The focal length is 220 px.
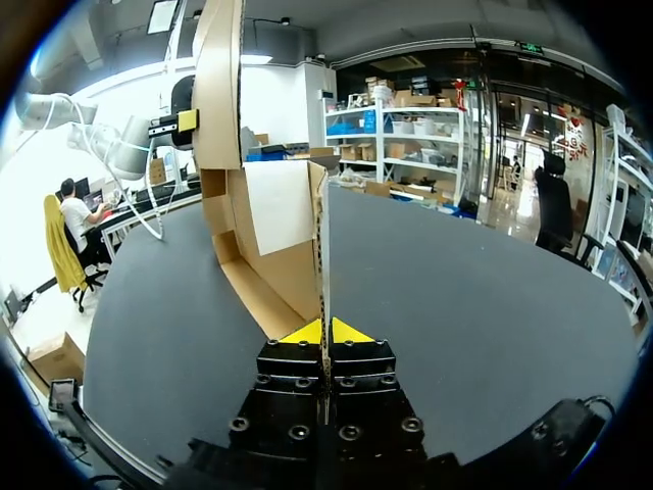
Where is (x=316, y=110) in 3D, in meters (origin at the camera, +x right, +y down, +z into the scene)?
(-0.216, -2.393, 3.292)

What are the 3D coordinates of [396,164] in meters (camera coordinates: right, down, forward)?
(0.971, -1.158, 2.843)

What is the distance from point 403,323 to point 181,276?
295 millimetres

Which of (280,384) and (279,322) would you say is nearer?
(280,384)

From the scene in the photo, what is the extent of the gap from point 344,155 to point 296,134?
3.353ft

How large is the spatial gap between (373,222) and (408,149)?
2638mm

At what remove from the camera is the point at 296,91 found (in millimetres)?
3130

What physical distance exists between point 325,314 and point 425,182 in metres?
2.941

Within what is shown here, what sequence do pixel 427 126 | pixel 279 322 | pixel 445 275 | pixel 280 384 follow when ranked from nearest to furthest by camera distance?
1. pixel 280 384
2. pixel 279 322
3. pixel 445 275
4. pixel 427 126

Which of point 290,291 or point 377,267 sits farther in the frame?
point 377,267

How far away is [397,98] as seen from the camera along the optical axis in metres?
2.201

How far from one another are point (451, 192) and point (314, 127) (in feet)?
8.300

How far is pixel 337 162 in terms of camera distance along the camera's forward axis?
7.986 feet

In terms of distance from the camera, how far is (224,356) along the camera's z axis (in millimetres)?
148

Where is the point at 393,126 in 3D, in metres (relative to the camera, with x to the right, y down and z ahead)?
(0.872, -1.615, 2.504)

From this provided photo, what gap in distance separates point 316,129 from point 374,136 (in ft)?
4.108

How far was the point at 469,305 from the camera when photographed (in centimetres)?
18.8

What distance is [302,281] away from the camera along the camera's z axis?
164mm

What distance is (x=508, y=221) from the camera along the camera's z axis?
2491 mm

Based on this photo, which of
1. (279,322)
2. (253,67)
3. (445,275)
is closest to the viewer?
(279,322)

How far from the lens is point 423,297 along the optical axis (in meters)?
0.210

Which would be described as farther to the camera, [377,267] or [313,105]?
[313,105]

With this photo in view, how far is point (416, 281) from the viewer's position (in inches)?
9.30
